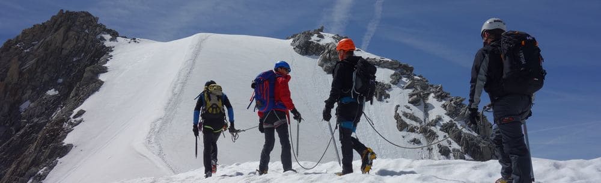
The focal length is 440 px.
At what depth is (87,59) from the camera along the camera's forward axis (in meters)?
48.8

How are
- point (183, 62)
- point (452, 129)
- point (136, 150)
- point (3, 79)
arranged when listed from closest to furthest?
point (136, 150), point (452, 129), point (183, 62), point (3, 79)

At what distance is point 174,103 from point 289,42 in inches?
1142

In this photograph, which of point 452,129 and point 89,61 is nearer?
point 452,129

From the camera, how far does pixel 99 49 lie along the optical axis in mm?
50844

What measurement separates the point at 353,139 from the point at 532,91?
266 centimetres

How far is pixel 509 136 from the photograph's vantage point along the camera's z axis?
194 inches

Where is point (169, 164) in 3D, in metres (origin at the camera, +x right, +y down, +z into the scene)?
(-4.55, 2.53, 15.21)

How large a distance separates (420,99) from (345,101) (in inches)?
1166

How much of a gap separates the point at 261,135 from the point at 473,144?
557 inches

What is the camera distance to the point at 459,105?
109 ft

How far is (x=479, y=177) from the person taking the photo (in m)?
6.34

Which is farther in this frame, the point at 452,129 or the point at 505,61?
the point at 452,129

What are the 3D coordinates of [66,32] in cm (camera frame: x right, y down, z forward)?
(-2813, -704, 5275)

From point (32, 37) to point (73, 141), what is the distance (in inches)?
1465

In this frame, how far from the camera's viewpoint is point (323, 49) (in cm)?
4731

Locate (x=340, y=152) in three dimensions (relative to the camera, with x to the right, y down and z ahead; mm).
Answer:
(2275, 3473, 24984)

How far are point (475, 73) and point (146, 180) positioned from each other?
727 cm

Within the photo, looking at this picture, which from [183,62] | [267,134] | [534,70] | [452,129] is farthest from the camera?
[183,62]

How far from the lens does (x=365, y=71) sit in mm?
6488

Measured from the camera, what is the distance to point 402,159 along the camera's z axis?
781 centimetres

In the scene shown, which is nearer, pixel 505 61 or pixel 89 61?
pixel 505 61

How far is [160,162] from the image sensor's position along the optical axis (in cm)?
1522
